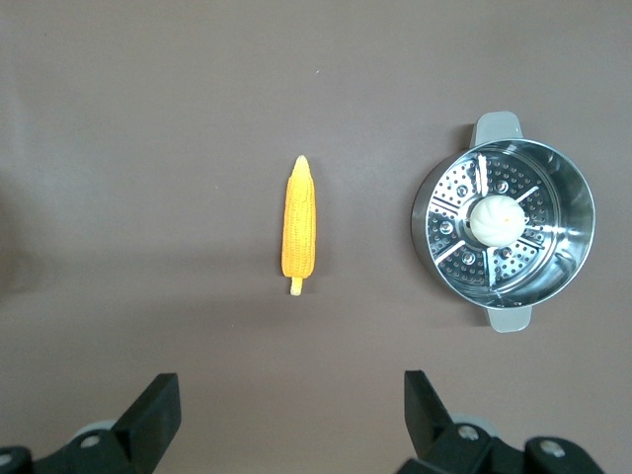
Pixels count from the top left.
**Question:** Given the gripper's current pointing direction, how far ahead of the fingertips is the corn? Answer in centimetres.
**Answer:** About 38.7 cm

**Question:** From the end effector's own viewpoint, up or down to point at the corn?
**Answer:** Up

